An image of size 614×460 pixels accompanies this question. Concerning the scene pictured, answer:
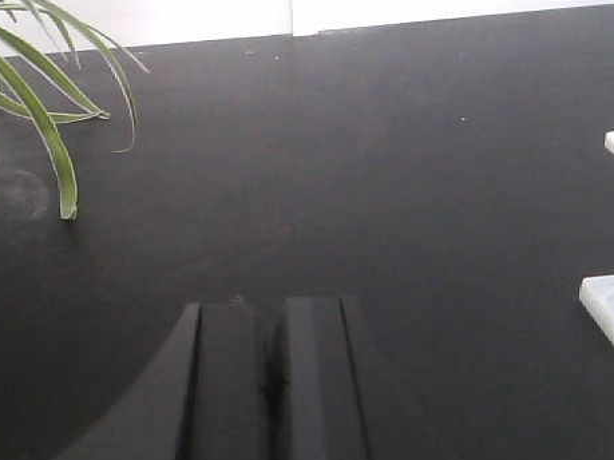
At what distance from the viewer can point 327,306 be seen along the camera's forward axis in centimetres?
11.2

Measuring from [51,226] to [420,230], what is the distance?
0.243 meters

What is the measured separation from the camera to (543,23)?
2.457 ft

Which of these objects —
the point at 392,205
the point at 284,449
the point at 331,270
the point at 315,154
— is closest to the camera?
the point at 284,449

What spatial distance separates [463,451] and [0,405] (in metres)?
0.210

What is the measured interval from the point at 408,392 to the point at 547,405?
0.058 metres

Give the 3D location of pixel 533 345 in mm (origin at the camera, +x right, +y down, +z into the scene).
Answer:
(108, 55, 331)

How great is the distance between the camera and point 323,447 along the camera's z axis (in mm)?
81

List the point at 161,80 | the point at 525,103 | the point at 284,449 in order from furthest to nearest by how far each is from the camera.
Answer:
the point at 161,80, the point at 525,103, the point at 284,449

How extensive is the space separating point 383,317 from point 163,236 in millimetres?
156

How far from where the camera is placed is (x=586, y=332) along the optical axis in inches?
13.25

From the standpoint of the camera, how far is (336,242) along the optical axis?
0.408 m

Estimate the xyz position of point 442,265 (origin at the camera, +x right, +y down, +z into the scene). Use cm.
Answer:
(7.7, 2.0, 38.5)

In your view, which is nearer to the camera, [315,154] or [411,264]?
[411,264]

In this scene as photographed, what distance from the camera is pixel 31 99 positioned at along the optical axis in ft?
1.512

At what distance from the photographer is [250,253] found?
403mm

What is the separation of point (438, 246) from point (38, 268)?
9.53 inches

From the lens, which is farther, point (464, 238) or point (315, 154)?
point (315, 154)

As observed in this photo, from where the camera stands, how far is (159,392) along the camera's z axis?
0.090m

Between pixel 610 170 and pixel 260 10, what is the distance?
0.444m

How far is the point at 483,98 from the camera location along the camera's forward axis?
22.97 inches

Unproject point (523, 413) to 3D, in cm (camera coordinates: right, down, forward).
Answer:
(9.2, 7.8, 29.7)

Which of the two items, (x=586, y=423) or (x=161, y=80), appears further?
(x=161, y=80)
